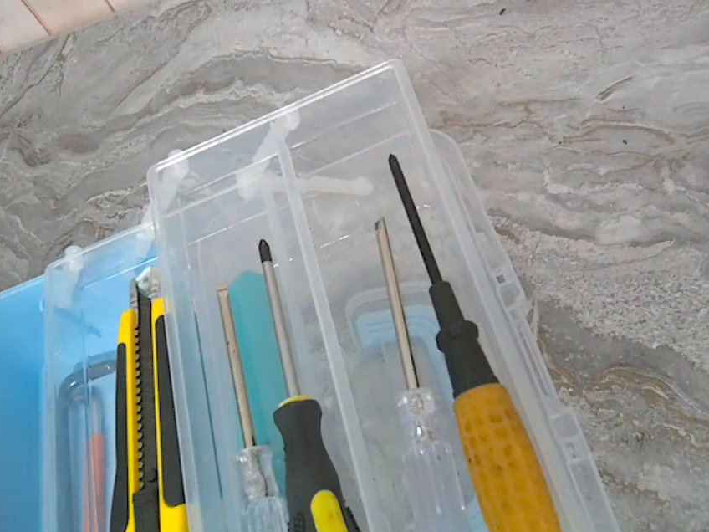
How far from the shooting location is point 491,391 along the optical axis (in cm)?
18.4

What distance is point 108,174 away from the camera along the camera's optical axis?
45.2 centimetres

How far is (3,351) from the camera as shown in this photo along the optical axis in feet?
1.174

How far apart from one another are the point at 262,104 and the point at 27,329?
22.6 centimetres

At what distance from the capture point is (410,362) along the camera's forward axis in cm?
20.3

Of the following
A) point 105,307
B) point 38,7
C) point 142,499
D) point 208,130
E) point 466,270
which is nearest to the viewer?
point 466,270

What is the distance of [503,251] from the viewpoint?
1.094 feet

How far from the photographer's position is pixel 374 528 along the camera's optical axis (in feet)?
0.603

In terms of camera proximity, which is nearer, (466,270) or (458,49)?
(466,270)

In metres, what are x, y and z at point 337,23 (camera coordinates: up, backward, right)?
(0.178, -0.451, -0.016)

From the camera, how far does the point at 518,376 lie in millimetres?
185

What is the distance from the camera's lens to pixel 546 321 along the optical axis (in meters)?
0.316

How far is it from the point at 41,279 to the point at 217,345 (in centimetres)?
15.7

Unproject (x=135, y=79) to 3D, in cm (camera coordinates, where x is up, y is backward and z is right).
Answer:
(15.1, -48.8, -19.3)

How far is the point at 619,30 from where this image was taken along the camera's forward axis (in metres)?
0.380

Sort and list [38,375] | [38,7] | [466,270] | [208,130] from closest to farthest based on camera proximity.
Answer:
1. [466,270]
2. [38,375]
3. [208,130]
4. [38,7]

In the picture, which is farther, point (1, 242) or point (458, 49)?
point (1, 242)

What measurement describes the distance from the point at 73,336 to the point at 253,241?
0.202 metres

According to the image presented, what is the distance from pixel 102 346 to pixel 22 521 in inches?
4.35

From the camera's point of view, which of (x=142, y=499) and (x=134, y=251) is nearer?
(x=142, y=499)

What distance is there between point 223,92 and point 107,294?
193mm

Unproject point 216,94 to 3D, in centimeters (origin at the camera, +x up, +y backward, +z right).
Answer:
(12.9, -45.5, -11.4)

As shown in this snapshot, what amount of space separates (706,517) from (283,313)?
0.215 metres
